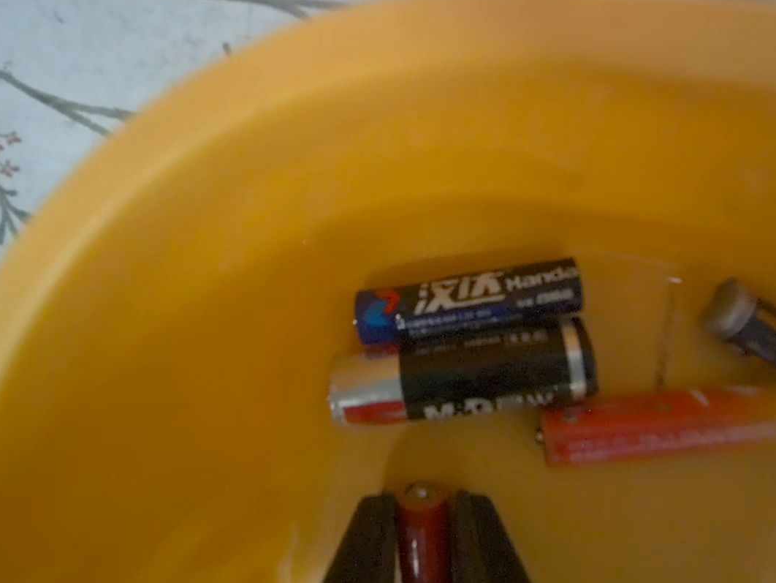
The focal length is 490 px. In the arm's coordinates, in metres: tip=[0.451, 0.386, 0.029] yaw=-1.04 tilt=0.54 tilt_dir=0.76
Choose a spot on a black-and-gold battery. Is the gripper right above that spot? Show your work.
Black-and-gold battery: pixel (464, 369)
Spot straight below the gripper: (425, 527)
Error right in the image ≈ 0.008 m
Error up in the image ≈ 0.030 m
Image right, in the arm's axes = (cos(yaw), sin(yaw)) = (cos(-1.04), sin(-1.04)) = (0.506, -0.862)
Image up, in the arm's axes = (-sin(yaw), cos(yaw)) = (0.862, 0.506)
Move = error right * image right + error up * image up = 0.008 * (0.506, -0.862) + 0.030 * (0.862, 0.506) = (0.030, 0.008) m
Goal = tip + move = (0.451, 0.386) + (0.030, 0.008) = (0.481, 0.394) m
Distance to move = sqrt(0.030^2 + 0.008^2) = 0.031 m
Lined up (within 0.02 m)? 0.031 >= 0.02, so no
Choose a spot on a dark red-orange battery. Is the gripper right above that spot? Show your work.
Dark red-orange battery: pixel (424, 577)
Spot straight below the gripper: (425, 527)
Error right in the image ≈ 0.002 m
Error up in the image ≈ 0.000 m
Image right, in the arm's axes = (cos(yaw), sin(yaw)) = (cos(-1.04), sin(-1.04)) = (0.506, -0.862)
Image up, in the arm's axes = (-sin(yaw), cos(yaw)) = (0.862, 0.506)
Move = error right * image right + error up * image up = 0.002 * (0.506, -0.862) + 0.000 * (0.862, 0.506) = (0.001, -0.002) m
Goal = tip + move = (0.451, 0.386) + (0.001, -0.002) = (0.452, 0.384) m
Distance to move = sqrt(0.001^2 + (-0.002)^2) = 0.002 m
Lined up (within 0.02 m)? 0.002 < 0.02, so yes
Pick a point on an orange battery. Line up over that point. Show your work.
Orange battery: pixel (668, 426)
Spot straight below the gripper: (425, 527)
Error right in the image ≈ 0.045 m
Error up in the image ≈ 0.020 m
Image right, in the arm's axes = (cos(yaw), sin(yaw)) = (cos(-1.04), sin(-1.04)) = (0.506, -0.862)
Image up, in the arm's axes = (-sin(yaw), cos(yaw)) = (0.862, 0.506)
Move = error right * image right + error up * image up = 0.045 * (0.506, -0.862) + 0.020 * (0.862, 0.506) = (0.040, -0.029) m
Goal = tip + move = (0.451, 0.386) + (0.040, -0.029) = (0.491, 0.357) m
Distance to move = sqrt(0.040^2 + (-0.029)^2) = 0.049 m
Lined up already (within 0.02 m)? 0.049 >= 0.02, so no
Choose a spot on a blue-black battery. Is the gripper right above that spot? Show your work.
Blue-black battery: pixel (468, 298)
Spot straight below the gripper: (425, 527)
Error right in the image ≈ 0.009 m
Error up in the image ≈ 0.041 m
Image right, in the arm's axes = (cos(yaw), sin(yaw)) = (cos(-1.04), sin(-1.04)) = (0.506, -0.862)
Image up, in the arm's axes = (-sin(yaw), cos(yaw)) = (0.862, 0.506)
Move = error right * image right + error up * image up = 0.009 * (0.506, -0.862) + 0.041 * (0.862, 0.506) = (0.040, 0.013) m
Goal = tip + move = (0.451, 0.386) + (0.040, 0.013) = (0.491, 0.399) m
Distance to move = sqrt(0.040^2 + 0.013^2) = 0.042 m
Lined up (within 0.02 m)? 0.042 >= 0.02, so no
